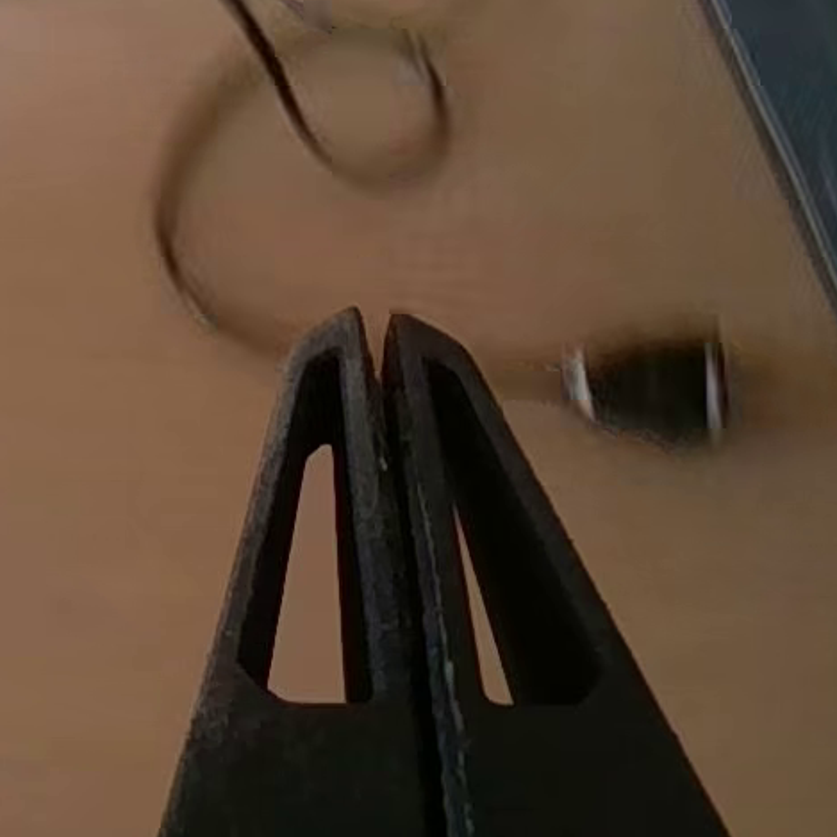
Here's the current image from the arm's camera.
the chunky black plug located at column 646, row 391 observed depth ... 30.7 cm
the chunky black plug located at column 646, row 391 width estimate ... 2.9 cm
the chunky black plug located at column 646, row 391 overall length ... 4.1 cm
